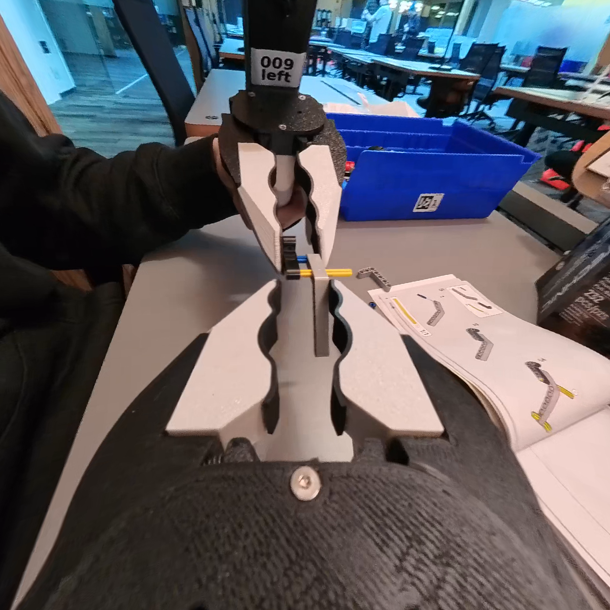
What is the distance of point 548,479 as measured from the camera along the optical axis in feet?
0.573

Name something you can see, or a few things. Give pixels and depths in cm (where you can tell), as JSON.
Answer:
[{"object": "grey angled beam", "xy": [374, 277], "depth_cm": 30.6}, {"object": "tiny blue pin", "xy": [372, 304]}]

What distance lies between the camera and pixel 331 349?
23.6cm

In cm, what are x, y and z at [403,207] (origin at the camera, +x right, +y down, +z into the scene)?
(15.3, -15.2, 39.9)

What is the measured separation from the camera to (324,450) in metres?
0.178

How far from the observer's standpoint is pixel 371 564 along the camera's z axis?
0.040 m

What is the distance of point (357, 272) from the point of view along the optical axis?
1.013 ft

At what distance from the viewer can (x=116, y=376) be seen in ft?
0.662

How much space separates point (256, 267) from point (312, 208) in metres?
0.151

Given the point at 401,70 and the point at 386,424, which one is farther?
the point at 401,70

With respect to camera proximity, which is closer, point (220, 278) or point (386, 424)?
point (386, 424)

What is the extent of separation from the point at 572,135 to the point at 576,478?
212.1cm

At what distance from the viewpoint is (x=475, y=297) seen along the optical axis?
0.300 metres

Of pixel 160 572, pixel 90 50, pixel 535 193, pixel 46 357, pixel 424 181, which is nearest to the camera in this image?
pixel 160 572

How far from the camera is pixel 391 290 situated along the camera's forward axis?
301 mm

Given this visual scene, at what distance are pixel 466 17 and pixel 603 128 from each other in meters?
5.190

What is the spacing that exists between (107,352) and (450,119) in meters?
5.610

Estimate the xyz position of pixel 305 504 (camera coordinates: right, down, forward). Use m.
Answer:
(0.000, 0.037, 0.047)
